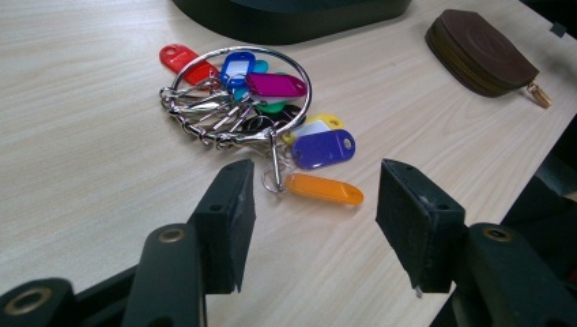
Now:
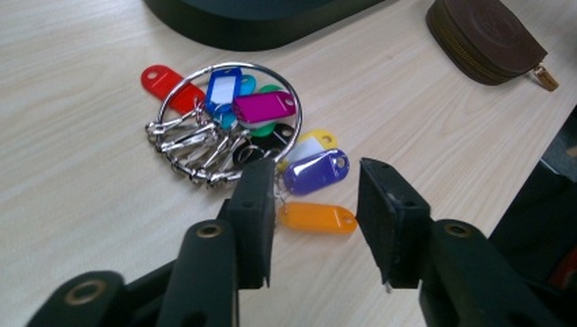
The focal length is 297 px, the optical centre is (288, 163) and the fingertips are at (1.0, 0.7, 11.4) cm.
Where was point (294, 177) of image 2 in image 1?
[301, 151]
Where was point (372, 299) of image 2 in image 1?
[378, 274]
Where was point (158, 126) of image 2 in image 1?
[172, 91]
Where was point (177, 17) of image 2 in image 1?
[197, 6]
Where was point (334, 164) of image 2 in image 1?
[341, 144]
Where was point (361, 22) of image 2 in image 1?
[366, 33]
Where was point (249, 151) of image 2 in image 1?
[259, 121]
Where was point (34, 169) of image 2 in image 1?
[47, 117]
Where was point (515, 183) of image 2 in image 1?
[518, 183]
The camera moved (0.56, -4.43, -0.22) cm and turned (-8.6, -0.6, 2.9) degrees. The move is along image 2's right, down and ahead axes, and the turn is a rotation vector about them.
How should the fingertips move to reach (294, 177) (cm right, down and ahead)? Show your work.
In image 1: (301, 151)
Lens distortion: small
Corrected for the turn = (301, 151) rotated by (8.6, 0.6, -2.9) degrees = (303, 105)
Disparity in y = 105 - 177 = -72 px
Pixels from centre = 105 - 163 = -58 px
Depth = (focal length · move down - pixels from centre · move ahead) / disparity = (297 · (-4.43) - (-58) · (-0.22)) / (-72) = (-1315.71 - 12.76) / (-72) = -1328.47 / (-72) = 18.5 cm
Right of the camera = (x - centre x) · depth / focal length = (294 - 288) · 18.5 / 297 = 0.4 cm
Down from the camera = (y - centre y) · depth / focal length = (177 - 163) · 18.5 / 297 = 0.9 cm
Offset = (right, down, depth) - fingertips = (0.4, 0.9, 18.5) - (1.0, 0.7, 11.4) = (-0.6, 0.2, 7.1) cm
Is that point where the fingertips would close? no
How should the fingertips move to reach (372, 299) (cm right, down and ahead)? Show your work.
In image 1: (378, 274)
Lens distortion: small
Corrected for the turn = (378, 274) rotated by (8.6, 0.6, -2.9) degrees = (382, 221)
Disparity in y = 221 - 299 = -78 px
Pixels from centre = 221 - 163 = 58 px
Depth = (focal length · move down - pixels from centre · move ahead) / disparity = (297 · (-4.43) - 58 · (-0.22)) / (-78) = (-1315.71 - (-12.76)) / (-78) = -1302.95 / (-78) = 16.7 cm
Right of the camera = (x - centre x) · depth / focal length = (372 - 288) · 16.7 / 297 = 4.7 cm
Down from the camera = (y - centre y) · depth / focal length = (299 - 163) · 16.7 / 297 = 7.6 cm
Offset = (right, down, depth) - fingertips = (4.7, 7.6, 16.7) - (1.0, 0.7, 11.4) = (3.7, 6.9, 5.3) cm
Is that point where the fingertips would close? no
